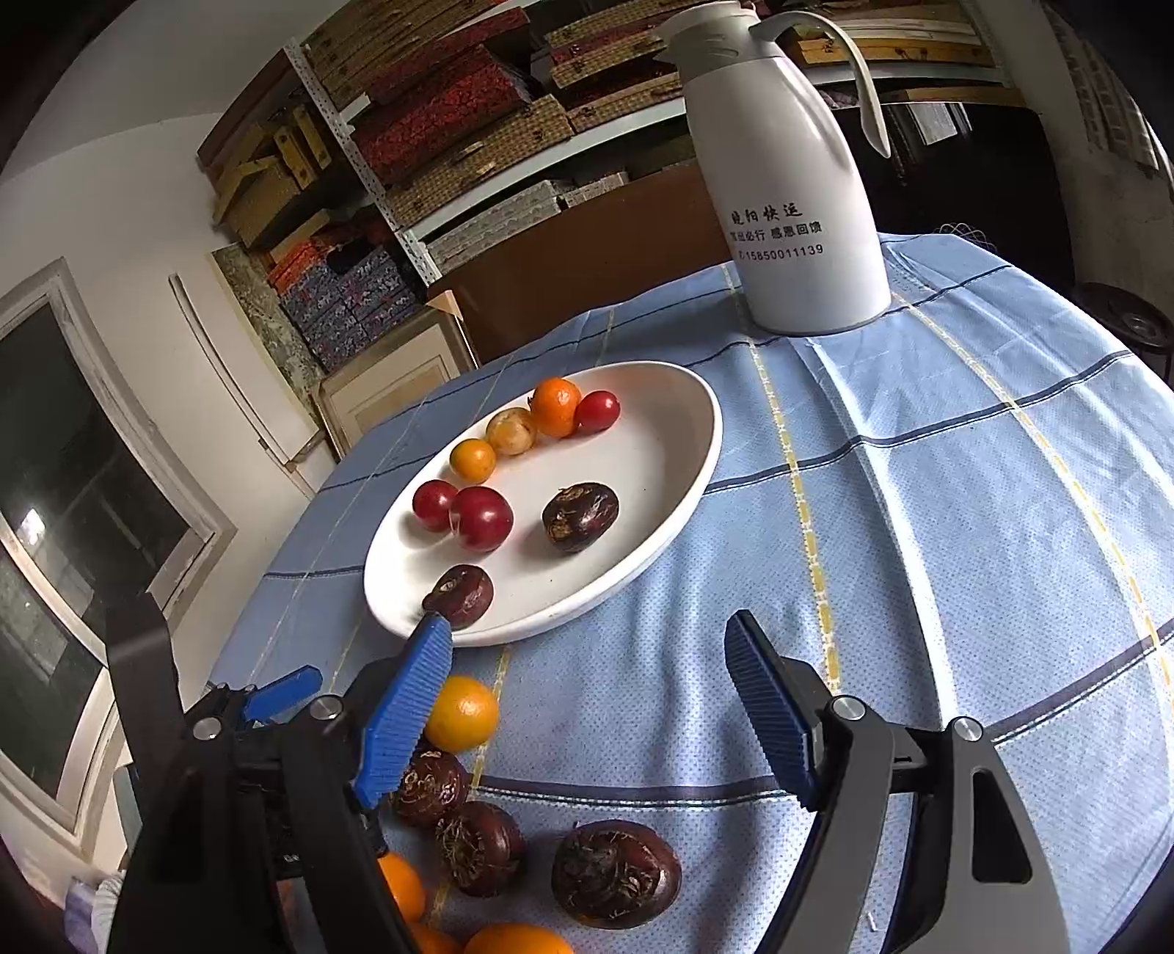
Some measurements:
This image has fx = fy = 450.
Q: A bar sliding in from the right side of the image would reach which one last, the red fruit at (478,514) or the white thermos jug?
A: The red fruit
Q: To put the white thermos jug at the image centre by sliding the object itself, should it move left or right?
A: Left
Q: If this image loads line by line from the top down, which of the dark chestnut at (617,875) or the red fruit at (478,514) appears on screen first?
A: The red fruit
Q: If a background remover erased everything farther away than the nearer of the white thermos jug and the dark chestnut, would the white thermos jug survive?
A: No
